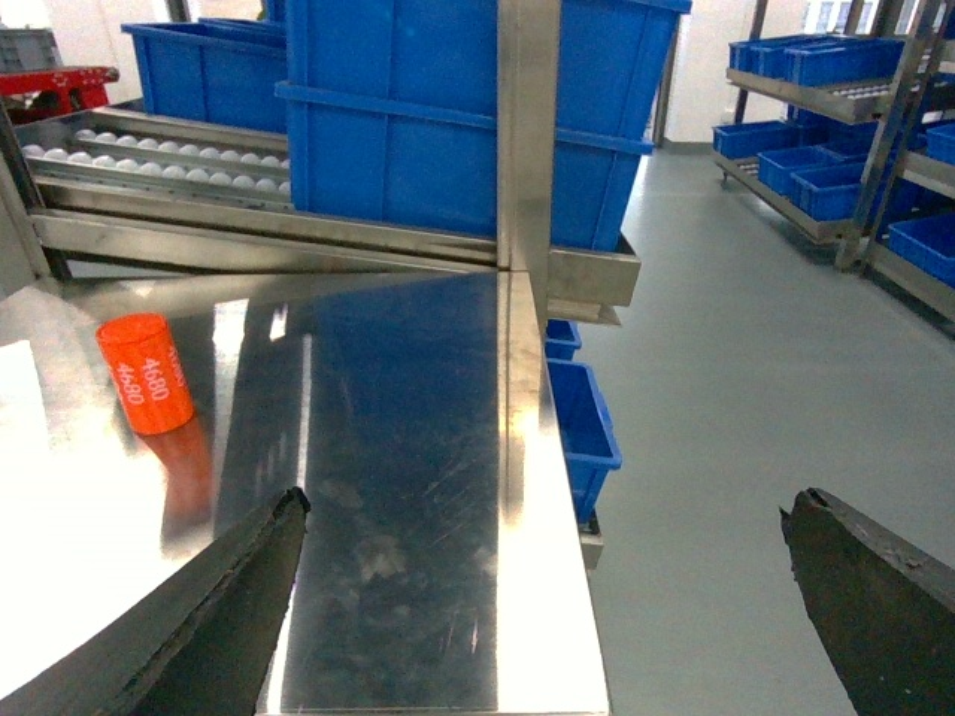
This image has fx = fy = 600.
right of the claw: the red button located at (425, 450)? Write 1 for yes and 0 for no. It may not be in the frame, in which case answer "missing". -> missing
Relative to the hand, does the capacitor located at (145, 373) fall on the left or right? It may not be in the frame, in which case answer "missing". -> Left.
